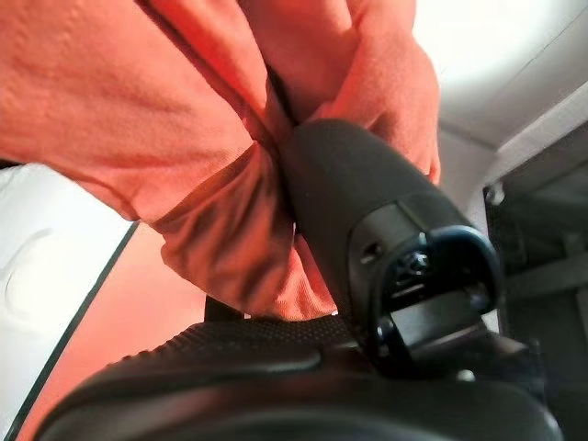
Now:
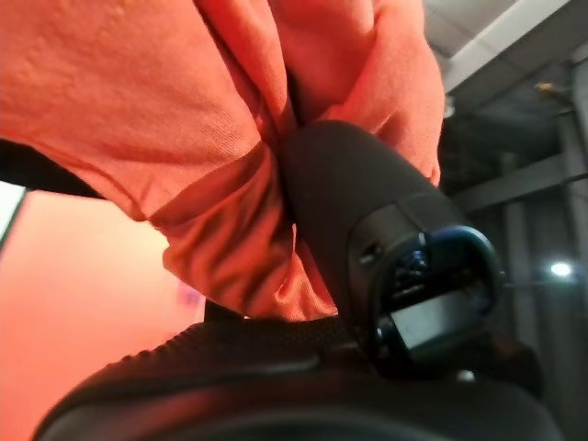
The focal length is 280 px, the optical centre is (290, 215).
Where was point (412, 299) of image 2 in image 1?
on the gripper
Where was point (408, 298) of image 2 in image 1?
on the gripper
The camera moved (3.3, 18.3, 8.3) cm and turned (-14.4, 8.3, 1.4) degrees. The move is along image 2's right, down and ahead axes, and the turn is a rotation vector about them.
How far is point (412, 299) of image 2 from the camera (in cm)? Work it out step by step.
Match in image 1: it moves with the camera, so can't triangulate
Estimated depth ≈ 5.7 cm
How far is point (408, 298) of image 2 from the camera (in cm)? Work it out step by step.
Match in image 1: it moves with the camera, so can't triangulate
Estimated depth ≈ 5.7 cm
